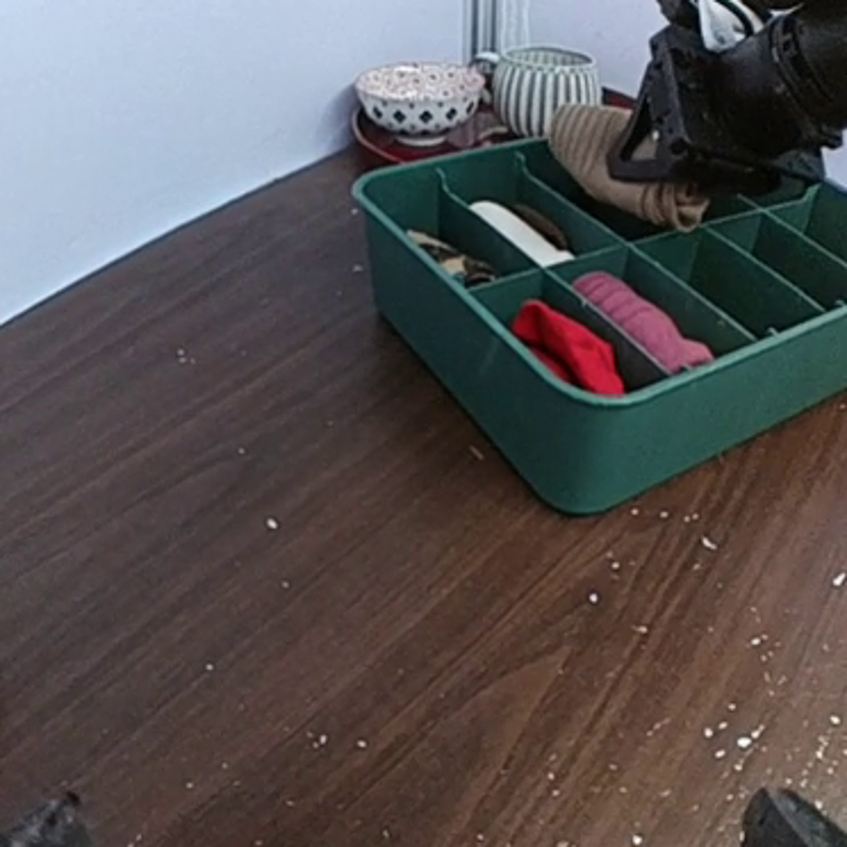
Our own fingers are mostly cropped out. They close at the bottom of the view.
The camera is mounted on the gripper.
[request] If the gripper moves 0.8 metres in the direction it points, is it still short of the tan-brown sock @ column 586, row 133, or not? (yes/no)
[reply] No.
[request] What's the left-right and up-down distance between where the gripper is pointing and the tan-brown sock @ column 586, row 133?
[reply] 0.093 metres to the right and 0.082 metres up.
